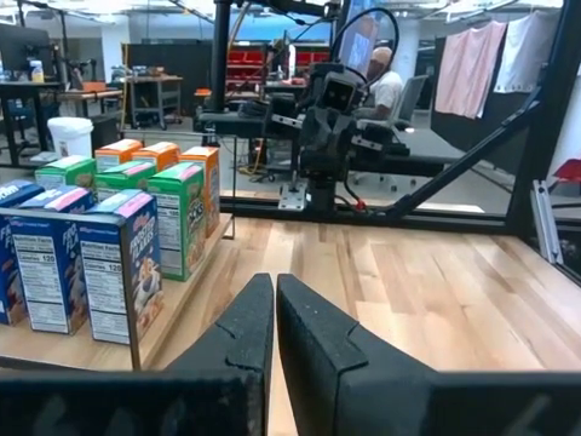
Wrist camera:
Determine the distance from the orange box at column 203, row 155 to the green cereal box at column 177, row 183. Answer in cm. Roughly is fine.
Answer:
About 14 cm
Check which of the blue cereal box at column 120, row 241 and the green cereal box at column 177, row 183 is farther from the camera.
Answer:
The green cereal box
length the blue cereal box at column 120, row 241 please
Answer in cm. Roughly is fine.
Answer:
About 13 cm
